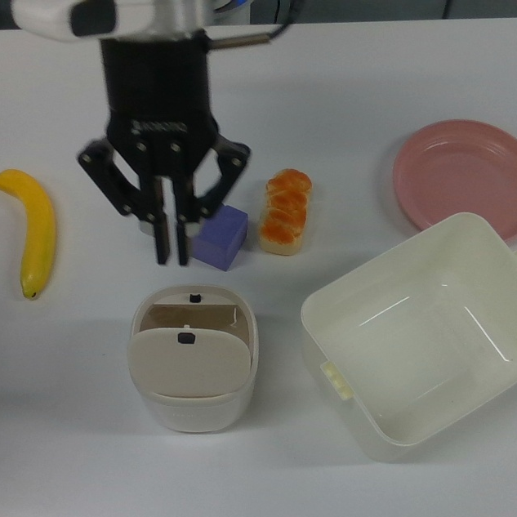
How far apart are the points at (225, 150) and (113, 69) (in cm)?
9.9
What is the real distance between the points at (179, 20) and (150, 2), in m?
0.022
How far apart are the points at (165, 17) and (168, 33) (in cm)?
2.0
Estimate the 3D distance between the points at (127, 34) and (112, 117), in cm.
6.9
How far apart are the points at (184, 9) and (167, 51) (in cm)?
2.9
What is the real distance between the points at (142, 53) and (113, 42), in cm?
4.1
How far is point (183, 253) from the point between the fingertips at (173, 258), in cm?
1.9
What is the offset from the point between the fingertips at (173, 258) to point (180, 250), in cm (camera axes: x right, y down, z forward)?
0.8, -0.6, -1.7
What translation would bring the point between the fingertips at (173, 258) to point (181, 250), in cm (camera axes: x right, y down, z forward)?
0.8, -0.6, -1.7
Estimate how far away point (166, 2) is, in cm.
46.1
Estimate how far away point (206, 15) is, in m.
0.486
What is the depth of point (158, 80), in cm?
48.9
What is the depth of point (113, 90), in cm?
50.4
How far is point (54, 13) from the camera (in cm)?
43.2
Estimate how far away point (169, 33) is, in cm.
48.5
